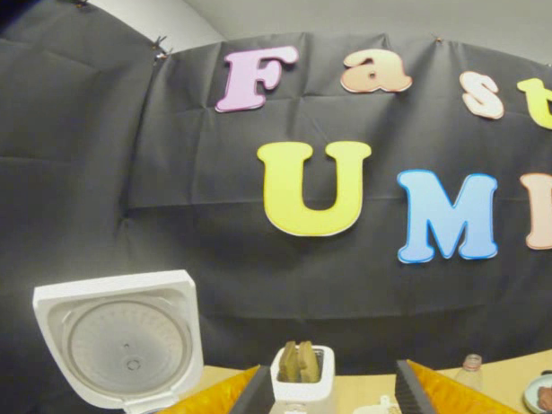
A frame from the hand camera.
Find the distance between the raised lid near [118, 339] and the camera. ~35.5 centimeters
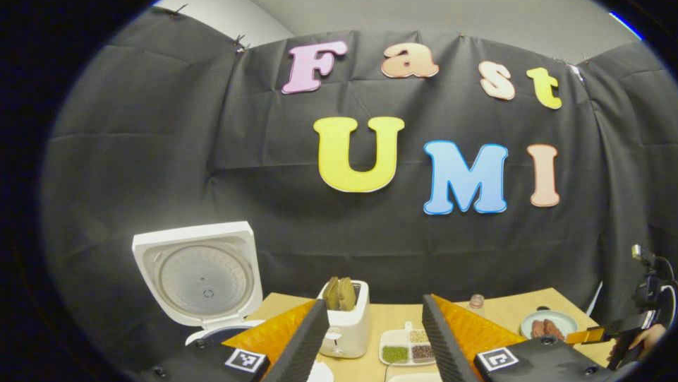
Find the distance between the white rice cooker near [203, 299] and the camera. ~38.5 centimeters
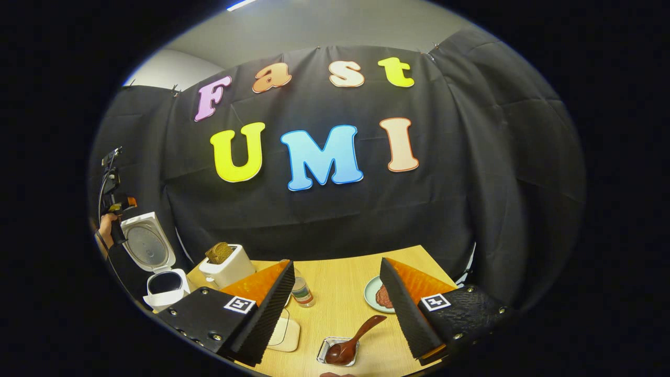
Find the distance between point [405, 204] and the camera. ~77.7 centimeters
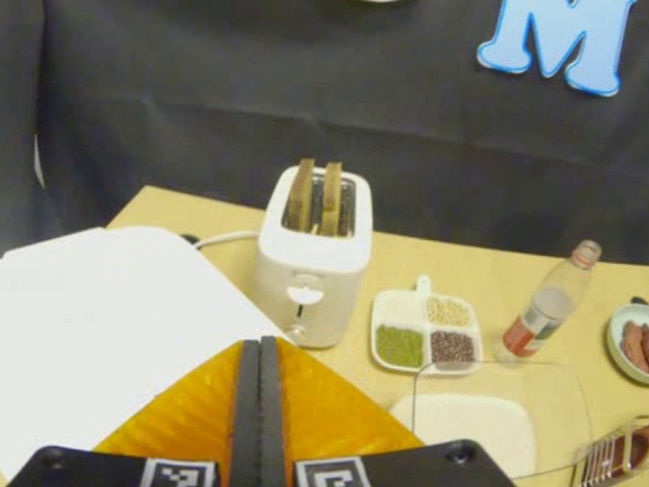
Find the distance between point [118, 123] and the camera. ~81.4 centimeters
